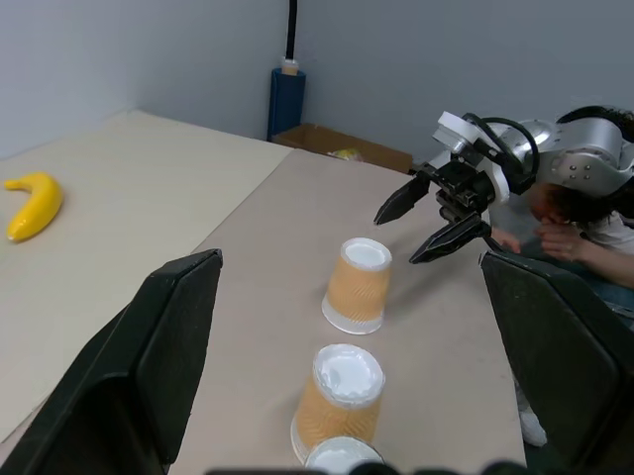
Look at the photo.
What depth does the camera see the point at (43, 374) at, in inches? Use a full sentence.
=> The depth of the point at (43, 374) is 12.1 in.
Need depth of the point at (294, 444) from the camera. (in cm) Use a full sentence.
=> In camera coordinates, the point at (294, 444) has a depth of 28.0 cm.
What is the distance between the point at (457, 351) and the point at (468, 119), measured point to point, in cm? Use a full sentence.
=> The distance separating the point at (457, 351) and the point at (468, 119) is roughly 21.9 cm.
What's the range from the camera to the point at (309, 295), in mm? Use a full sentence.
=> From the viewpoint of this photo, the point at (309, 295) is 419 mm away.
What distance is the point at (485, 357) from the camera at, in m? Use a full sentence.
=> The range from the camera to the point at (485, 357) is 0.372 m.
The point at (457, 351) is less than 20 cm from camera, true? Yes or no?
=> no
